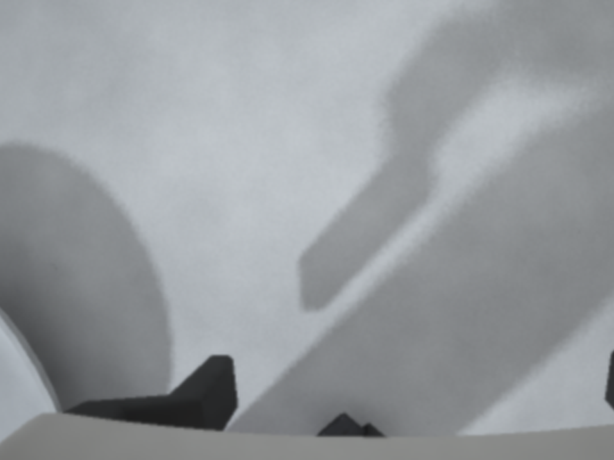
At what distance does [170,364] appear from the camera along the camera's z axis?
15.9 centimetres

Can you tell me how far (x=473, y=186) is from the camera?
137 millimetres

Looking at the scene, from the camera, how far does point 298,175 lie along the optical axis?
0.473 ft

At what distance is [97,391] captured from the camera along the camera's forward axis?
16.5cm

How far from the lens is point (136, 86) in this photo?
0.15 metres

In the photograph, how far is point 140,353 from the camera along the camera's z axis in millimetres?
160

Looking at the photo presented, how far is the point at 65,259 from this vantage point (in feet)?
0.52

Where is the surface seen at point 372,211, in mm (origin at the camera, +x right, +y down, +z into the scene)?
(18, -5, 143)

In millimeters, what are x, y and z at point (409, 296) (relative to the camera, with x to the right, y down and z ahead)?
(30, 19, 144)

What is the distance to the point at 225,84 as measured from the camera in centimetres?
14.4

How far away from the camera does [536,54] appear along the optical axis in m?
0.13
